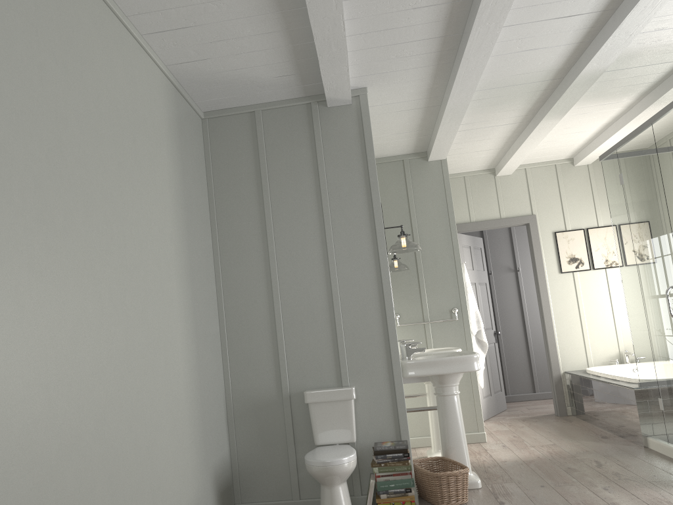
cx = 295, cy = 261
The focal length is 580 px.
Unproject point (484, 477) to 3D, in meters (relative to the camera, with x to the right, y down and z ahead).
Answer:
(1.36, 1.55, 4.18)

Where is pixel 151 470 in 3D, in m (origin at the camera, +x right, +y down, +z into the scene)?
(-0.63, 0.92, 2.55)

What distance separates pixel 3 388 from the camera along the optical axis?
1.62 metres

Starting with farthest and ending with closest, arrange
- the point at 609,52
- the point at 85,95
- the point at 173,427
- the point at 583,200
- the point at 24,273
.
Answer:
1. the point at 583,200
2. the point at 609,52
3. the point at 173,427
4. the point at 85,95
5. the point at 24,273

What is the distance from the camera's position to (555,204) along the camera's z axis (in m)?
6.46

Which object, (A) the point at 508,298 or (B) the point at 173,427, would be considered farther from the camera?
(A) the point at 508,298

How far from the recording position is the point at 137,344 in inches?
101

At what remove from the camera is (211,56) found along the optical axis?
3.35 m

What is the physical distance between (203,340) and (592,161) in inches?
196

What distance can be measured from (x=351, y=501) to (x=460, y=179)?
411 cm

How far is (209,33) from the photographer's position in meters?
3.10

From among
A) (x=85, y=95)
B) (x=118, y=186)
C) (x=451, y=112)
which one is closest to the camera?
(x=85, y=95)

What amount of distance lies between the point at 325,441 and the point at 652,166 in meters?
2.92

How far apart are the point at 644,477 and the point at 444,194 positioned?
2879mm

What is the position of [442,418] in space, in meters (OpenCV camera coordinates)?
(1.02, 1.09, 4.05)

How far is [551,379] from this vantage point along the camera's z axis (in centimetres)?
628

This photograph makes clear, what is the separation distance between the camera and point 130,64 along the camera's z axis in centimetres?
288

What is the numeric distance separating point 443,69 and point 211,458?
2.88 metres

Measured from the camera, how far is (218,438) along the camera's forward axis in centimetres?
363

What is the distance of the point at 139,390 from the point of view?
252cm

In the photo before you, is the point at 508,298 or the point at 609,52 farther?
the point at 508,298

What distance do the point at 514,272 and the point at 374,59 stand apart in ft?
16.3

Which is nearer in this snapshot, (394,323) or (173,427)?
(173,427)
